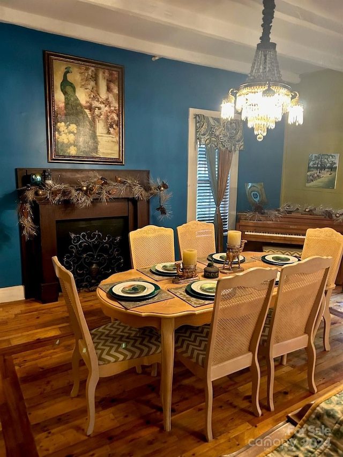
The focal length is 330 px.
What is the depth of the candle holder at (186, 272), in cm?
236.5
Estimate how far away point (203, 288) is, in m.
2.215
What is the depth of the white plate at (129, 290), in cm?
217.0
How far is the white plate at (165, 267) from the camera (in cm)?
259.4
